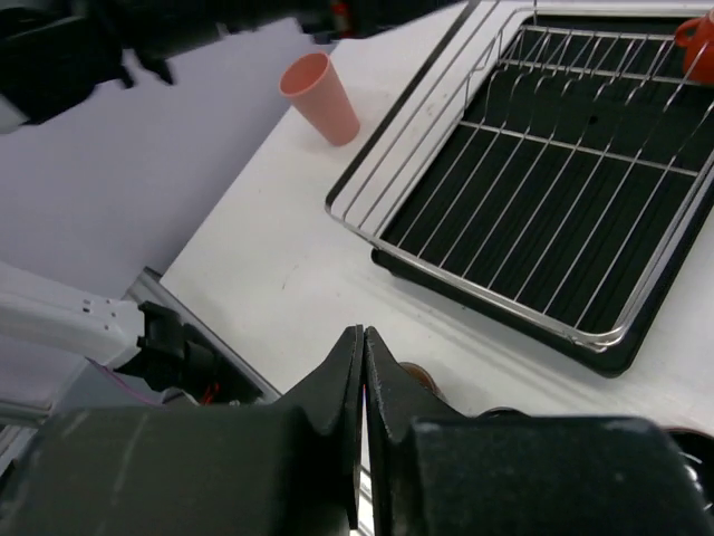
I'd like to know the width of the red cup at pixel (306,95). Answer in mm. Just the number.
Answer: 71
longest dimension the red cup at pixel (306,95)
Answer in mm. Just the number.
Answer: 138
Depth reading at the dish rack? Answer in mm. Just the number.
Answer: 490
